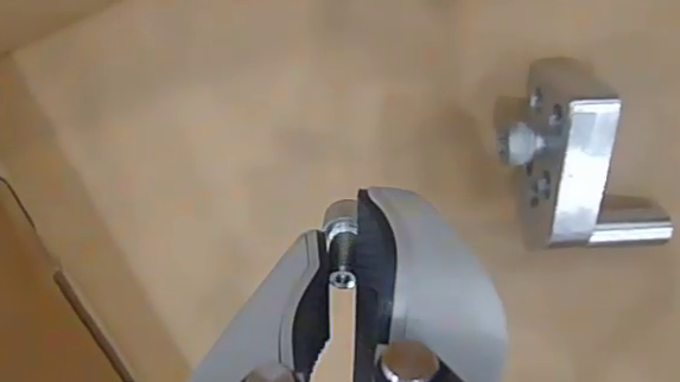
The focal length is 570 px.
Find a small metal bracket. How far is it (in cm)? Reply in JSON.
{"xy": [558, 140], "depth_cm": 11.8}
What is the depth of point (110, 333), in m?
0.210
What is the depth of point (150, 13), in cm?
14.9
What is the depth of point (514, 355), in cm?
16.9
